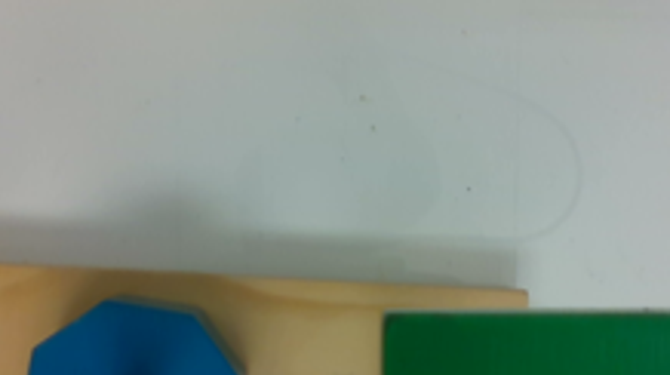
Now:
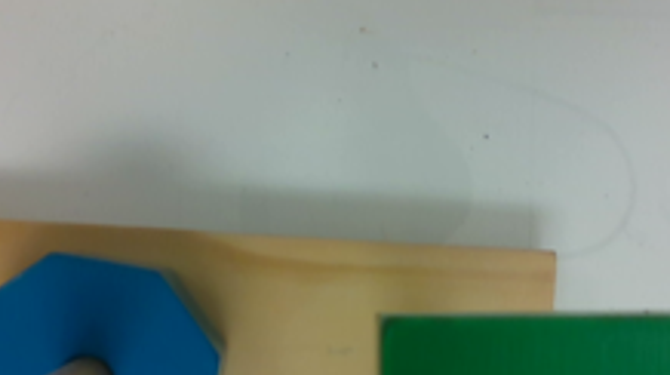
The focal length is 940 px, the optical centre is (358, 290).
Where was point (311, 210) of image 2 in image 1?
[318, 254]
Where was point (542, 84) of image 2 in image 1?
[516, 145]
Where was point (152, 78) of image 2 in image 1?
[181, 141]
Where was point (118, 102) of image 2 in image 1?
[152, 162]
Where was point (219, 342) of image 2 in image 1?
[242, 372]
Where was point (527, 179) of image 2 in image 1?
[503, 226]
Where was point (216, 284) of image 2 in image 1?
[238, 320]
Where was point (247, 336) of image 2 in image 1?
[265, 365]
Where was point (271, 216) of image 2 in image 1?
[284, 259]
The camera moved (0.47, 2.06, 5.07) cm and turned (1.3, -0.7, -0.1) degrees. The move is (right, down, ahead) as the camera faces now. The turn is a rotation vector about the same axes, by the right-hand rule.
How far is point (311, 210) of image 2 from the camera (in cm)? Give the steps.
In image 1: (318, 254)
Lens distortion: small
With the camera's turn undone = (318, 254) rotated by (-1.3, 0.7, 0.1) degrees = (330, 275)
Disparity in y = 275 - 210 = 65 px
Pixels from centre = 275 - 290 = -15 px
Depth = (focal length * move down - pixels from centre * move ahead) / disparity = (940 * 2.06 - (-15) * 5.07) / 65 = (1936.4 - (-76.05)) / 65 = 2012.45 / 65 = 31.0 cm
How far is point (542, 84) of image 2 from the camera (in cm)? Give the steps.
In image 1: (516, 145)
Lens distortion: small
With the camera's turn undone = (516, 145) rotated by (-1.3, 0.7, 0.1) degrees = (528, 167)
Disparity in y = 167 - 84 = 83 px
Pixels from centre = 167 - 290 = -123 px
Depth = (focal length * move down - pixels from centre * move ahead) / disparity = (940 * 2.06 - (-123) * 5.07) / 83 = (1936.4 - (-623.61)) / 83 = 2560.01 / 83 = 30.8 cm
